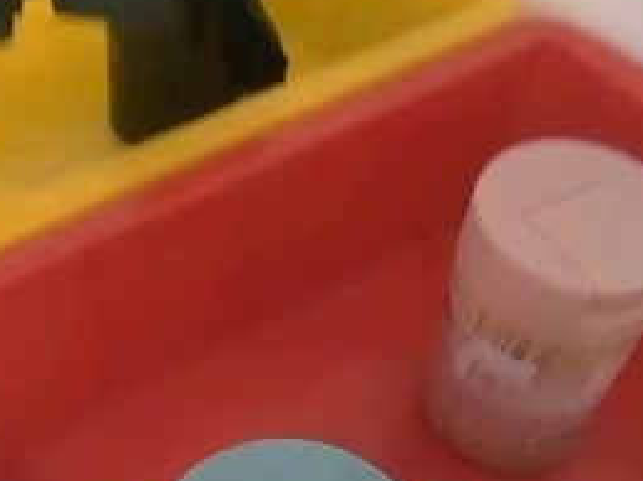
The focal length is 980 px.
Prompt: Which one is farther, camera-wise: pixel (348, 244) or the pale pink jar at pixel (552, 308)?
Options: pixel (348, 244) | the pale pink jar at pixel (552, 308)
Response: pixel (348, 244)

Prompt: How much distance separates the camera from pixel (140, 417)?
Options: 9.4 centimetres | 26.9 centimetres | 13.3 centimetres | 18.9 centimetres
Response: 26.9 centimetres

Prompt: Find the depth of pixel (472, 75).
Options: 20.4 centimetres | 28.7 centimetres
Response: 28.7 centimetres

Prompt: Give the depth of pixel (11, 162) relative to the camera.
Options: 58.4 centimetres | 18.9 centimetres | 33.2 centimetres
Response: 33.2 centimetres

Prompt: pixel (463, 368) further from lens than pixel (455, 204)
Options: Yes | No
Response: No

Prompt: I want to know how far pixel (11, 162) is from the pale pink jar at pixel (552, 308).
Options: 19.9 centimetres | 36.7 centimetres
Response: 19.9 centimetres

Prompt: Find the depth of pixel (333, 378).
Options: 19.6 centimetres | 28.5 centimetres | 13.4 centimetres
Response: 28.5 centimetres

